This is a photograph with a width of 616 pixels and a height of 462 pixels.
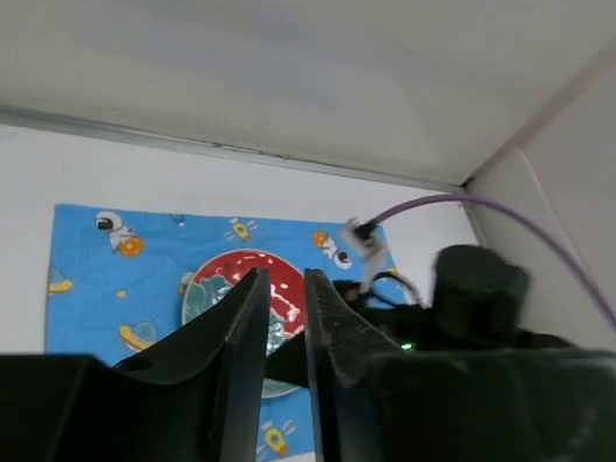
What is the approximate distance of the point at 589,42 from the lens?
0.794m

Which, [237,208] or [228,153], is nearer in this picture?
[237,208]

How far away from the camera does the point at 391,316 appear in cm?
40.5

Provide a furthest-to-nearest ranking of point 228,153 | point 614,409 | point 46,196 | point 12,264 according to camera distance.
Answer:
point 228,153 > point 46,196 > point 12,264 > point 614,409

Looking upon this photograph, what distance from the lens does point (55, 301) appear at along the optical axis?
553 millimetres

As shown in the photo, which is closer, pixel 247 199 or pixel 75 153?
pixel 75 153

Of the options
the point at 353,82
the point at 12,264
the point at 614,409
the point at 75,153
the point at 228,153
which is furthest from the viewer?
the point at 228,153

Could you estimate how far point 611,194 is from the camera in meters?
0.818

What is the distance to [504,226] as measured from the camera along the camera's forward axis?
1012mm

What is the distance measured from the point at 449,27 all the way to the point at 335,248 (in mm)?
396

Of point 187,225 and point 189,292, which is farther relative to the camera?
point 187,225

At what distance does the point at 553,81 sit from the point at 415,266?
437 mm

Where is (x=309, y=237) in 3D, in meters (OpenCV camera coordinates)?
(0.003, 0.011, 0.791)

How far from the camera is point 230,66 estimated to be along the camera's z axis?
68.4 centimetres

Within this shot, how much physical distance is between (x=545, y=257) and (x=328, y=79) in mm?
562

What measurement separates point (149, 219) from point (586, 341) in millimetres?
790

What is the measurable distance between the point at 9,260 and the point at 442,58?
0.701 meters

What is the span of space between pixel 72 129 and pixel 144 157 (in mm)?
114

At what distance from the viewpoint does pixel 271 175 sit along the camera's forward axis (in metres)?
0.831

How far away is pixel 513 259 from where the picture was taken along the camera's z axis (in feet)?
3.233

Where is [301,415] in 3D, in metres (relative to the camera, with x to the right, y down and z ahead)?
(-0.009, 0.249, 0.620)

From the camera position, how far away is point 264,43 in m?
0.663

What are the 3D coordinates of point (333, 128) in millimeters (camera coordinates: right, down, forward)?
(46, -190, 849)
